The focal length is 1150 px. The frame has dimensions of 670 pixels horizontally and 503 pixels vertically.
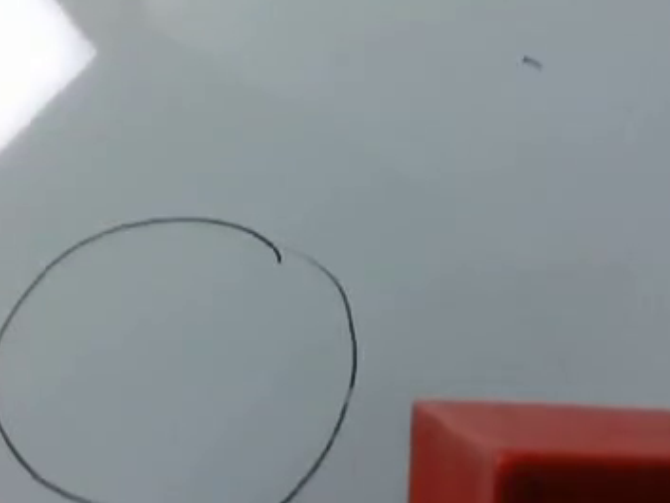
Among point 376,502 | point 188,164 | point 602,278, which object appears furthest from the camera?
point 188,164

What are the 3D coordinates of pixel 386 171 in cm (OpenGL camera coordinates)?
(1.9, 3.0, -44.4)

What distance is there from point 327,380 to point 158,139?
12.2 centimetres

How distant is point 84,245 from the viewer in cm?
44.0

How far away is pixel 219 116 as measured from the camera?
46.0cm

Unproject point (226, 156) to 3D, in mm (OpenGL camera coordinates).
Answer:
(-42, 37, -452)

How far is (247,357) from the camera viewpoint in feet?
1.361

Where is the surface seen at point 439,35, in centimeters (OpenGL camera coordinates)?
(4.0, 8.4, -46.9)

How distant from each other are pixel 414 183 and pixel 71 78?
0.486ft

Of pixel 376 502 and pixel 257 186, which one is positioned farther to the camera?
pixel 257 186

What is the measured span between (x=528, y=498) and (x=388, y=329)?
0.320 m

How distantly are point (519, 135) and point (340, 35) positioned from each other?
83 millimetres

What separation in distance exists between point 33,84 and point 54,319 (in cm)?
10.7

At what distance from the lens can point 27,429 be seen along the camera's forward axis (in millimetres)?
409

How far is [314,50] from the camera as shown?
0.471 metres

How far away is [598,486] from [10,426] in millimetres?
345

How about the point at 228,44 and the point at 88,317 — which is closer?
the point at 88,317

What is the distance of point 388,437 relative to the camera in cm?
40.0

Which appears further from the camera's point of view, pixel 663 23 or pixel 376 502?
pixel 663 23

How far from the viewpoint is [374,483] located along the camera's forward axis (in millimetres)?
393

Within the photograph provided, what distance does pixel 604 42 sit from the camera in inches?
18.21

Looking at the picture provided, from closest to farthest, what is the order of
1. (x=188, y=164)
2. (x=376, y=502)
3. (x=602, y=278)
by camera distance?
(x=376, y=502) → (x=602, y=278) → (x=188, y=164)

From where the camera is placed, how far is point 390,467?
395 millimetres
